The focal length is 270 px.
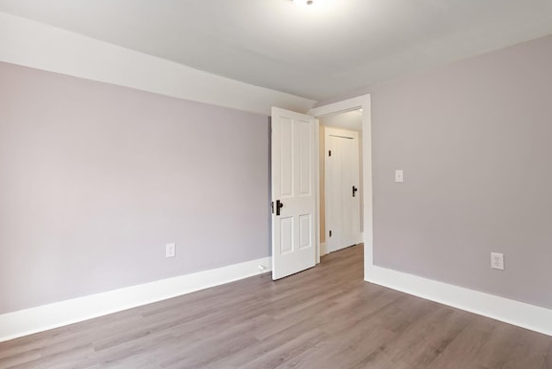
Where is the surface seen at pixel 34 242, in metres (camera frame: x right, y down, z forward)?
(-1.82, 0.44, 2.06)

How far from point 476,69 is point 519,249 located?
1.53 meters

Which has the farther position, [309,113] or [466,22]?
[309,113]

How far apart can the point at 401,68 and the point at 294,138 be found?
135cm

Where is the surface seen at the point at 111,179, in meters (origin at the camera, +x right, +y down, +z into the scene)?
(-1.44, -0.05, 2.38)

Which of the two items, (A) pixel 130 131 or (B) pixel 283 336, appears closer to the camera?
(B) pixel 283 336

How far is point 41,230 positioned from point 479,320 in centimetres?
350

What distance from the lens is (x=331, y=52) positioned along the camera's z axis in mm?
2333

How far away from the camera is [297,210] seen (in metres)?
3.42

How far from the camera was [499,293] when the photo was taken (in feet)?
7.41

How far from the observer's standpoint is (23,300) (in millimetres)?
2008

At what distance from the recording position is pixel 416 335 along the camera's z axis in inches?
79.6

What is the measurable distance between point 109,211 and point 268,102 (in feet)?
6.87

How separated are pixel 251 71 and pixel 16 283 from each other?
2563mm

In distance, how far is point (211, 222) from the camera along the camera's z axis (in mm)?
2997

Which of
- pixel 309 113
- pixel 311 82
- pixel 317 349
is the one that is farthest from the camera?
pixel 309 113

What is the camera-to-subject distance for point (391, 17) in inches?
72.7

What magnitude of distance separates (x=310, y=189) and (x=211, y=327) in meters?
2.05

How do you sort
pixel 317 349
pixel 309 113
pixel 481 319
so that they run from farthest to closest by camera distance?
pixel 309 113 > pixel 481 319 > pixel 317 349

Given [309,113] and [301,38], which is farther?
[309,113]

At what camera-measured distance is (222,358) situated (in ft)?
5.77

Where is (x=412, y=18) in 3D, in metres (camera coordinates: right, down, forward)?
(0.92, -1.12, 1.86)

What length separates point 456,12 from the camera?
1793 mm
